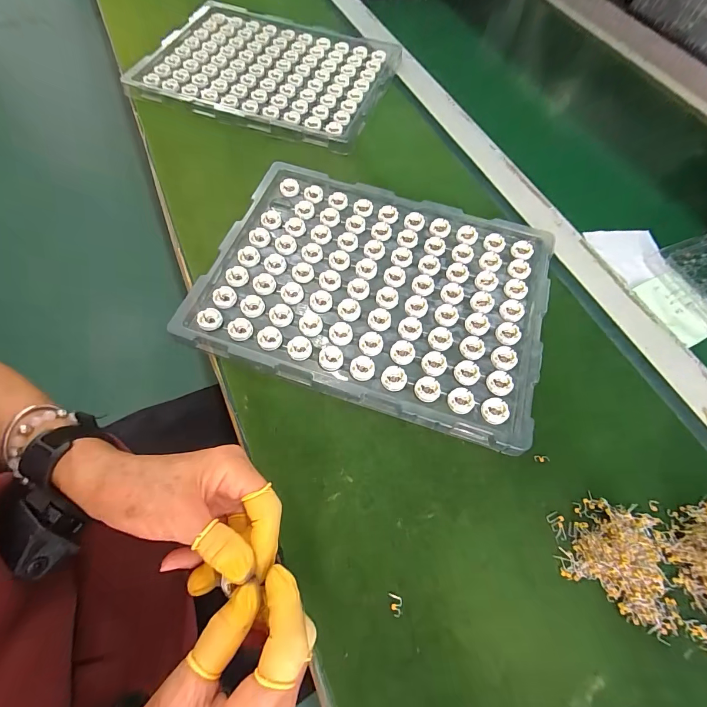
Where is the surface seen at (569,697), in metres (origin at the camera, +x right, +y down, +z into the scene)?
(0.148, 0.235, 0.235)

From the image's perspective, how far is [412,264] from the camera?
0.379 meters

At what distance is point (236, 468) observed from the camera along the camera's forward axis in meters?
0.223

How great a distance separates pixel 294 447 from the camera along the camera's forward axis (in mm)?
297

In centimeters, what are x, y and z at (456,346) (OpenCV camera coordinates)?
(10.1, -0.7, 33.8)

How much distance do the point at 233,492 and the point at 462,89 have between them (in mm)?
931

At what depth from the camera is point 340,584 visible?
0.257 metres

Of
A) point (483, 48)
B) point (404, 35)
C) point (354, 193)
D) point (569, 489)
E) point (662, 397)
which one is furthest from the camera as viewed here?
point (483, 48)

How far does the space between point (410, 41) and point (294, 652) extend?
91.1 cm

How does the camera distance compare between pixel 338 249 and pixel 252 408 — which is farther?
pixel 338 249

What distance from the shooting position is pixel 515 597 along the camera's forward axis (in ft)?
0.848

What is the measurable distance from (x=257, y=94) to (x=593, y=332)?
53.8 cm

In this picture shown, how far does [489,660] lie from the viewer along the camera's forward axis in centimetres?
24.3

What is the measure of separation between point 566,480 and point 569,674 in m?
0.132

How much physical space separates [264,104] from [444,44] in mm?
478

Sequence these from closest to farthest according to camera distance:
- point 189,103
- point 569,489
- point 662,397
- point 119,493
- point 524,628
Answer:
point 119,493
point 524,628
point 569,489
point 662,397
point 189,103

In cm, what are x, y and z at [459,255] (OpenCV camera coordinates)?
(11.8, -10.9, 38.3)

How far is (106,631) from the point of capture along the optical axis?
0.273 m

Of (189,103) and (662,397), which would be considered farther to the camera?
(189,103)

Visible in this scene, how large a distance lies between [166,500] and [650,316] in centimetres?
48.5

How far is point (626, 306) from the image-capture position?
1.234 feet

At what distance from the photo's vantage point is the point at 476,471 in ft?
0.975

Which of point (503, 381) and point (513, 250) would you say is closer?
point (503, 381)
